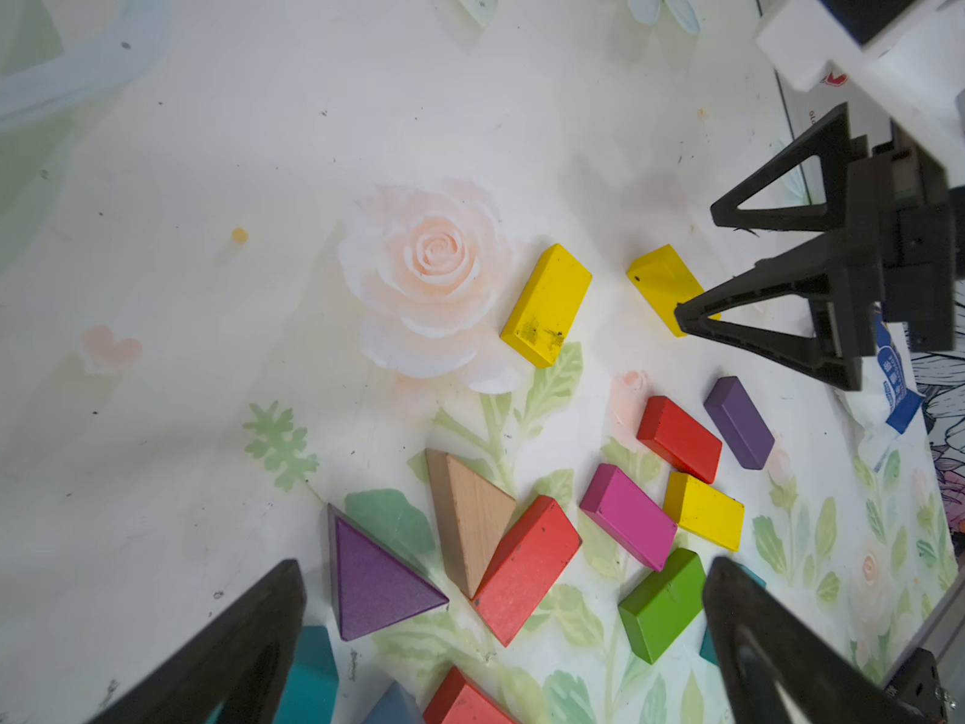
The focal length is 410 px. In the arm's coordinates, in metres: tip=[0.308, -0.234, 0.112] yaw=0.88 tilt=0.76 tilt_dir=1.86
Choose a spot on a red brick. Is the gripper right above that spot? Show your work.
Red brick: at (526, 569)
Where the gripper would land: (402, 500)
Error right in the picture: about 0.058 m
Error up in the picture: about -0.032 m
Picture right, in the arm's axes = (cos(yaw), sin(yaw)) = (cos(0.88), sin(0.88)) = (0.637, 0.771)
Picture up, in the arm's axes = (-sin(yaw), cos(yaw)) = (-0.771, 0.637)
Move = error right * picture right + error up * picture up = 0.058 * (0.637, 0.771) + (-0.032) * (-0.771, 0.637) = (0.062, 0.024) m
Target = tip + move = (0.308, -0.234) + (0.062, 0.024) = (0.370, -0.210) m
Length of the move = sqrt(0.062^2 + 0.024^2) = 0.066 m
Lined up (within 0.02 m)? 0.066 >= 0.02, so no
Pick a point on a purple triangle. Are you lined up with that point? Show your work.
Purple triangle: at (374, 582)
Where the gripper would land: (402, 500)
Error right in the picture: about -0.016 m
Error up in the picture: about -0.021 m
Picture right, in the arm's axes = (cos(yaw), sin(yaw)) = (cos(0.88), sin(0.88)) = (0.637, 0.771)
Picture up, in the arm's axes = (-sin(yaw), cos(yaw)) = (-0.771, 0.637)
Move = error right * picture right + error up * picture up = -0.016 * (0.637, 0.771) + (-0.021) * (-0.771, 0.637) = (0.006, -0.026) m
Target = tip + move = (0.308, -0.234) + (0.006, -0.026) = (0.314, -0.260) m
Length of the move = sqrt(0.006^2 + (-0.026)^2) = 0.027 m
Lined up (within 0.02 m)? 0.027 >= 0.02, so no
